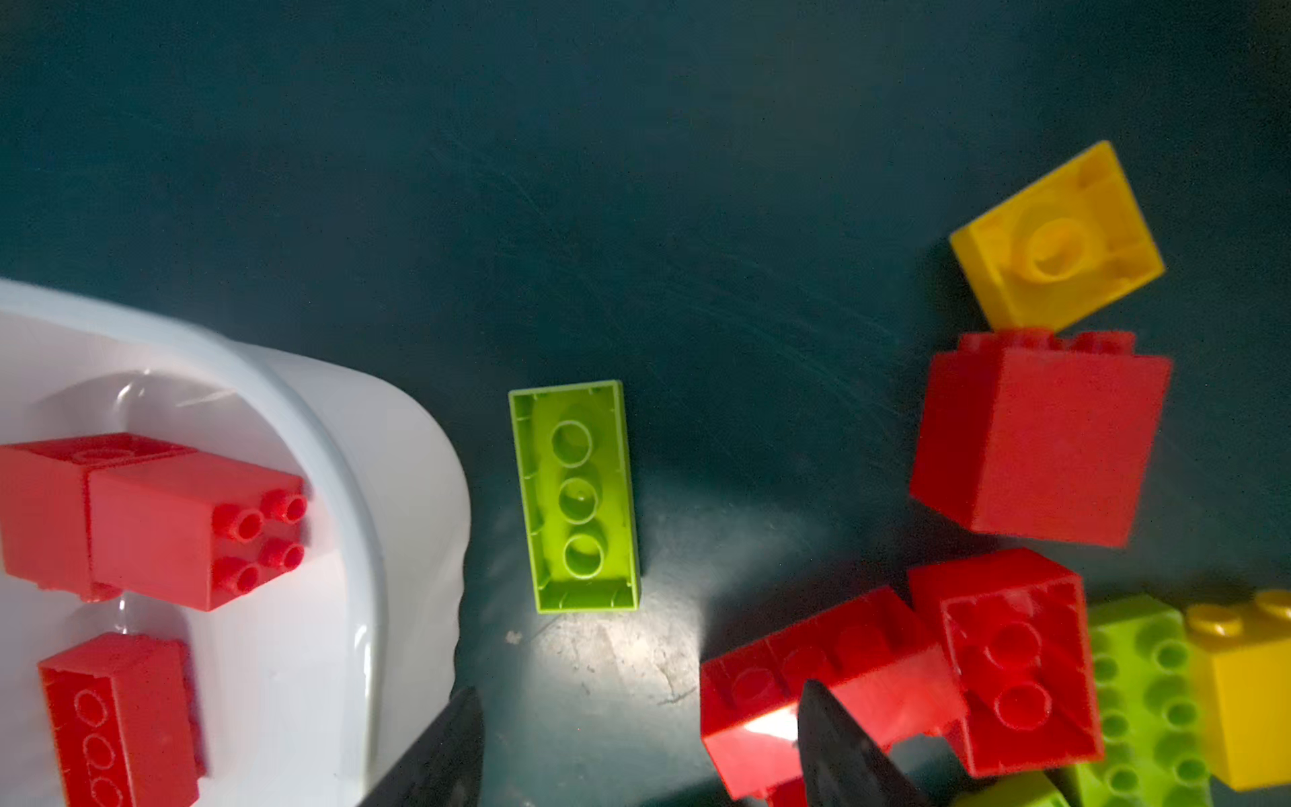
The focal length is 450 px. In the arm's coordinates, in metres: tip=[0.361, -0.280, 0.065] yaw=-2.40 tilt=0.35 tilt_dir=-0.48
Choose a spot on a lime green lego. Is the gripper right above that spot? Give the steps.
Lime green lego: pixel (567, 421)
Where the gripper would land: (655, 575)
Offset right in the picture ≈ -0.025 m
Offset up in the picture ≈ 0.048 m
Picture right, in the arm's axes = (cos(yaw), sin(yaw)) = (cos(-2.40), sin(-2.40)) = (-0.737, -0.675)
Picture up, in the arm's axes = (-sin(yaw), cos(yaw)) = (0.675, -0.737)
Move = offset right × picture right + offset up × picture up = -0.025 × (-0.737, -0.675) + 0.048 × (0.675, -0.737) = (0.051, -0.019) m
New position = tip + move = (0.361, -0.280) + (0.051, -0.019) = (0.412, -0.299) m
Length of the move = √(0.051² + (-0.019)²) = 0.054 m
Lined up (within 0.02 m)? 0.054 ≥ 0.02, so no
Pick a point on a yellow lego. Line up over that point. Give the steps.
Yellow lego: pixel (1060, 250)
Where the gripper would land: (655, 575)
Offset right in the picture ≈ 0.097 m
Offset up in the picture ≈ 0.089 m
Picture right, in the arm's axes = (cos(yaw), sin(yaw)) = (cos(-2.40), sin(-2.40)) = (-0.737, -0.675)
Picture up, in the arm's axes = (-sin(yaw), cos(yaw)) = (0.675, -0.737)
Move = offset right × picture right + offset up × picture up = 0.097 × (-0.737, -0.675) + 0.089 × (0.675, -0.737) = (-0.011, -0.131) m
New position = tip + move = (0.361, -0.280) + (-0.011, -0.131) = (0.350, -0.411) m
Length of the move = √((-0.011)² + (-0.131)²) = 0.131 m
Lined up to begin with (within 0.02 m)? 0.131 ≥ 0.02, so no
